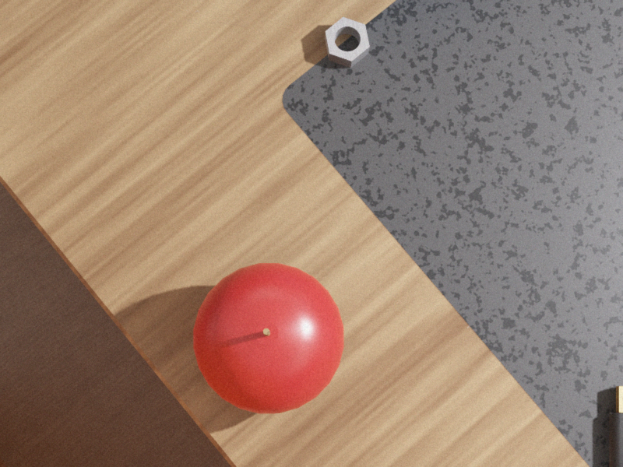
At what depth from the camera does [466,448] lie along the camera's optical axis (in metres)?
0.480

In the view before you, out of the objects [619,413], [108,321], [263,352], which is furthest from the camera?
[108,321]

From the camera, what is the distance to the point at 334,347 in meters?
0.441

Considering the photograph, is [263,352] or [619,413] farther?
[619,413]

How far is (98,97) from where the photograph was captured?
0.504 metres

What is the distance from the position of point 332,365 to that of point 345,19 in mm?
168

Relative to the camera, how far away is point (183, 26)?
510 millimetres

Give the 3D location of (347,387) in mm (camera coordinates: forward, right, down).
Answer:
(483, 17, 71)

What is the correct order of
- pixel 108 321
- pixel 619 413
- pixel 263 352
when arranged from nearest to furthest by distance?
1. pixel 263 352
2. pixel 619 413
3. pixel 108 321

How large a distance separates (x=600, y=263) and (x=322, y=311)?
5.62 inches

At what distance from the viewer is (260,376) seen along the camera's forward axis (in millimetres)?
428

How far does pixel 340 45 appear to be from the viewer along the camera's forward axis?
0.510 meters

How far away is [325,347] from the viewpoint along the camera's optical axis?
0.436m

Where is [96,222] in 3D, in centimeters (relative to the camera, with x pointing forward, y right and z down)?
(49.4, -10.0, -0.5)

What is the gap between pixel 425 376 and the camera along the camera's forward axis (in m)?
0.485

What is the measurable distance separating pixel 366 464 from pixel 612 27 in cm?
24.0

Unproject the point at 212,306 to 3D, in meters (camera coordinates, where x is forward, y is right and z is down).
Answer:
(0.439, -0.041, 0.030)

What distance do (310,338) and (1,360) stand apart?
778mm

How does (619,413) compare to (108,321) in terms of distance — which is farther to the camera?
(108,321)

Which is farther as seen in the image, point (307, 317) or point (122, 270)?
point (122, 270)

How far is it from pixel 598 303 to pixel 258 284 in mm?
165

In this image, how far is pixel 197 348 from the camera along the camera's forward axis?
443mm

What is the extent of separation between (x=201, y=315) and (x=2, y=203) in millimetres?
772
